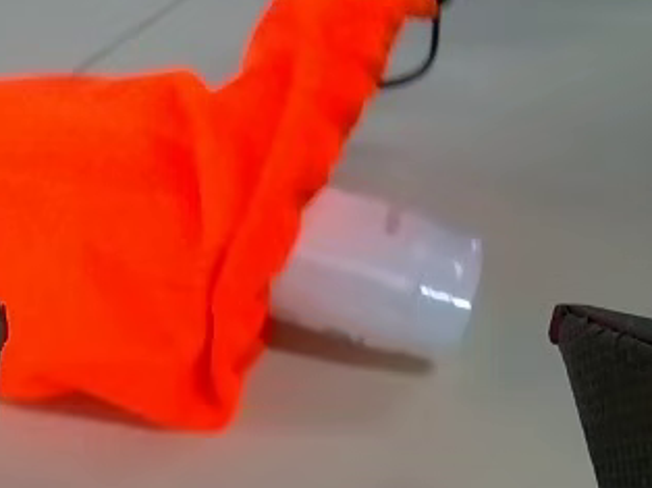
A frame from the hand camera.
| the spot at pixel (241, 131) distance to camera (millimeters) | 189 |
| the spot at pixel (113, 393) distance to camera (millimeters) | 179 |
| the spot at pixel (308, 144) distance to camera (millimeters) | 187 |
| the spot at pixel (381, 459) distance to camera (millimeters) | 186 |
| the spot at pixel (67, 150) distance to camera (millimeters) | 196 |
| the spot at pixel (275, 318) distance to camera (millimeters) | 222 |
